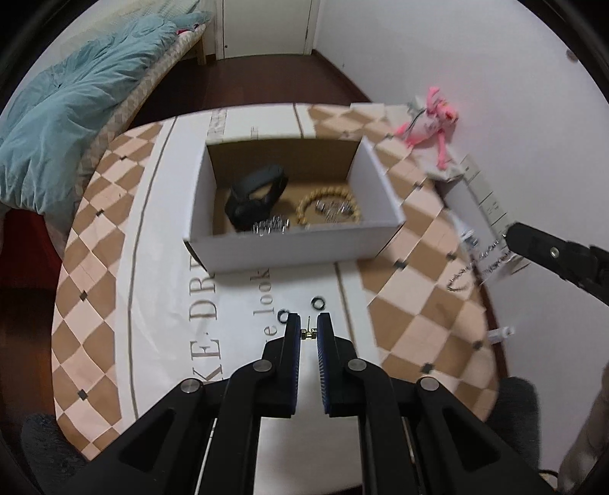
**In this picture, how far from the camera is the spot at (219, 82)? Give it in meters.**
1.305 m.

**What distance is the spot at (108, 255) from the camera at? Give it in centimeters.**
21.2 cm.

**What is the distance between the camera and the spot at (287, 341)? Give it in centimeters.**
9.4 cm.

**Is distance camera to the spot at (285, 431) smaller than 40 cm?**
Yep.

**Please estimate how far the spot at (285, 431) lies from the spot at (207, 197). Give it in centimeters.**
23.6 cm.

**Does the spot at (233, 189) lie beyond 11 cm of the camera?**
Yep.

